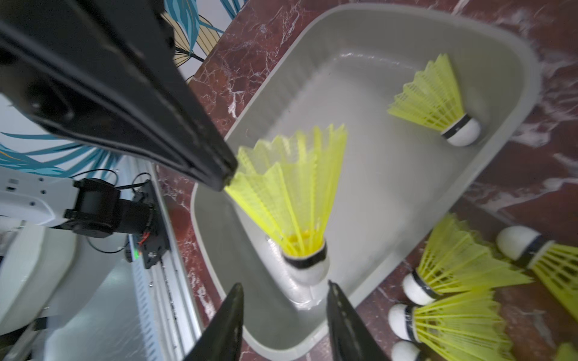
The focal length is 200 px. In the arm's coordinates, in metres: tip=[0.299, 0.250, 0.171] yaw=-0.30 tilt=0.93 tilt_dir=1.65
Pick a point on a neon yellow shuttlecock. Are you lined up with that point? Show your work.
Neon yellow shuttlecock: at (458, 266)
Where the gripper would land if it went straight down: (347, 277)
Error right in the image ≈ 0.090 m
Error up in the image ≈ 0.012 m
Image right, in the arm's axes = (cos(yaw), sin(yaw)) = (cos(-0.30), sin(-0.30)) = (0.955, -0.296)
Image up, in the arm's axes = (-sin(yaw), cos(yaw)) = (0.296, 0.955)
Move = error right · image right + error up · image up = 0.090 · (0.955, -0.296) + 0.012 · (0.296, 0.955) = (0.090, -0.015) m
New position = tip + move = (0.299, 0.250) + (0.090, -0.015) = (0.389, 0.235) m
Length of the move = √(0.090² + (-0.015)²) = 0.091 m
Lined up (within 0.02 m)? 0.091 ≥ 0.02, so no
